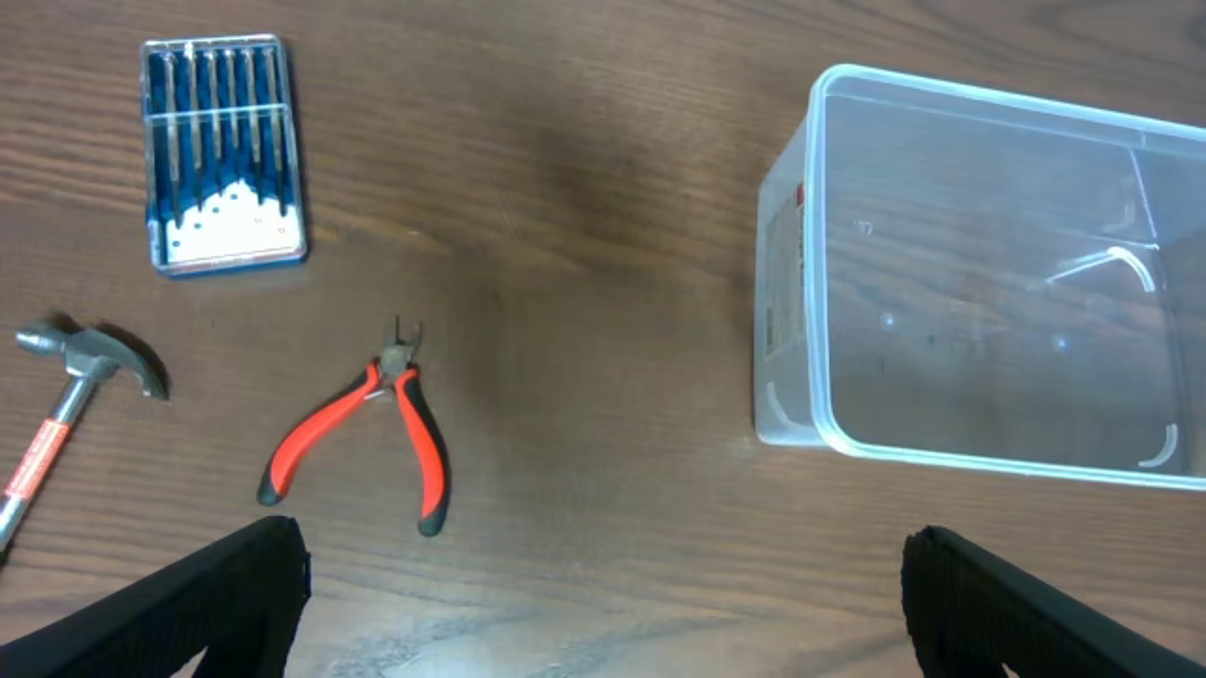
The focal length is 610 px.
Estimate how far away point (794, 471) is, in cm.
33.7
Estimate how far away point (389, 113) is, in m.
0.351
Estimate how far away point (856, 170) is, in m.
0.361
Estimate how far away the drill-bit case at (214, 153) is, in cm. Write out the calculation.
Physical span ≈ 7.6 cm
Edge pixels: (145, 160), (297, 145)
Apparent span = √((297 − 145)² + (160 − 145)²) = 153 px
Depth = focal length × physical span ÷ apparent span = 610 × 7.6 ÷ 153 = 30.3 cm
